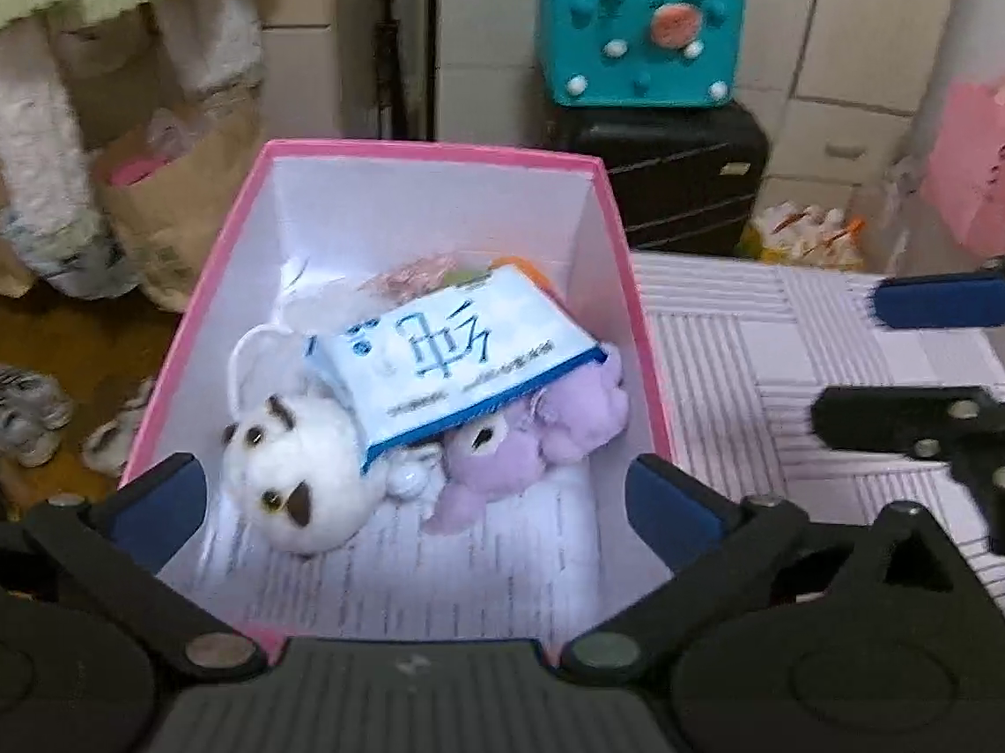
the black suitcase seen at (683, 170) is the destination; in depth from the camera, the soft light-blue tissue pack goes farther
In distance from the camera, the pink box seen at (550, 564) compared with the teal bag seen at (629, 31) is closer.
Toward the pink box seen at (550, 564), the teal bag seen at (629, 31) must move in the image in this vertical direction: down.
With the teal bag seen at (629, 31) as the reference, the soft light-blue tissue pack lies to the left in the picture.
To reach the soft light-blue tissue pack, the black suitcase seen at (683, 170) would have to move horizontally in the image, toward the left.
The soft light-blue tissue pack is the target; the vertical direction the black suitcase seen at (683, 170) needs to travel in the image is down.
